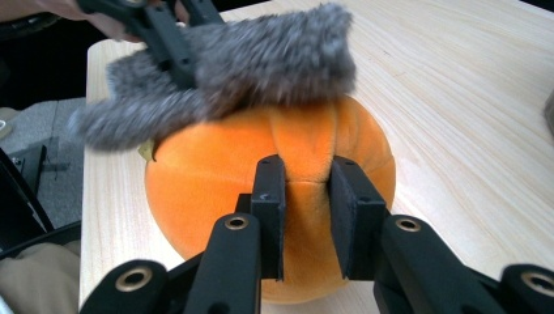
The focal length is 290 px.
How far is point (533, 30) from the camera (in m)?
0.357
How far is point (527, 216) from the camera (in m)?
0.194
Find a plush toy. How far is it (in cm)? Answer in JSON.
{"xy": [268, 106], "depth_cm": 10.9}
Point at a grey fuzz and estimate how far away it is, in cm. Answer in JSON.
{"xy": [272, 60], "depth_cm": 10.6}
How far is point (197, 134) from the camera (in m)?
0.124
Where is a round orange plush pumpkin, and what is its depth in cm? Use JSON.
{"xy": [200, 173], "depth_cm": 9.8}
